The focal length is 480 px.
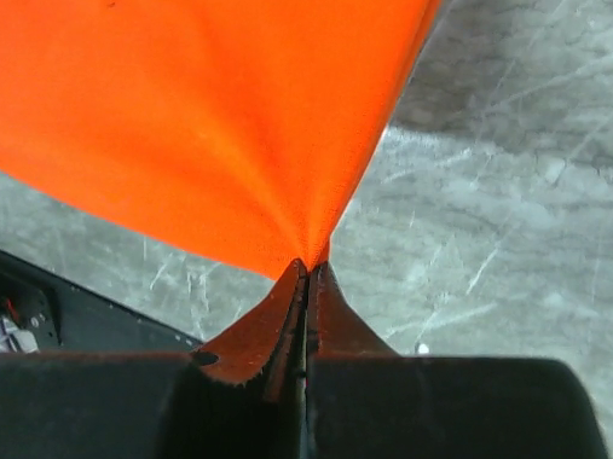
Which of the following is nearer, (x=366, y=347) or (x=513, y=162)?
(x=366, y=347)

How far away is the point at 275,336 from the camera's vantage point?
8.7 centimetres

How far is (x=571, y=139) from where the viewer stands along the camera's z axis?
0.185m

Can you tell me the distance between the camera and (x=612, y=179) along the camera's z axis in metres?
0.184

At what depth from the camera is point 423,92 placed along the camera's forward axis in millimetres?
206

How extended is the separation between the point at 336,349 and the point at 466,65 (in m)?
0.156

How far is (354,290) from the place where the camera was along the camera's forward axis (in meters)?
0.276

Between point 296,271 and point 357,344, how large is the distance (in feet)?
0.167

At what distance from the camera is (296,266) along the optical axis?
13.5cm

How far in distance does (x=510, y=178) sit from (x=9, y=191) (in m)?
0.406

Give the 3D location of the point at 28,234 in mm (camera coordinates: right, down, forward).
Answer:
(-248, 5, 434)

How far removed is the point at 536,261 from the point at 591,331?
4.3 centimetres

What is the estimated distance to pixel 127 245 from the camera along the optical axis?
36.7cm

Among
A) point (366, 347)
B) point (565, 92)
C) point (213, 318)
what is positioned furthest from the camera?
point (213, 318)

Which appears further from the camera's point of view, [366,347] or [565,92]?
[565,92]

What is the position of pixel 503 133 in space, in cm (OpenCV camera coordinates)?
(8.4, -4.1, 19.7)

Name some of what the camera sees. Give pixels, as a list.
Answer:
- orange cloth [184,79]

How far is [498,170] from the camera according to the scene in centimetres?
20.5
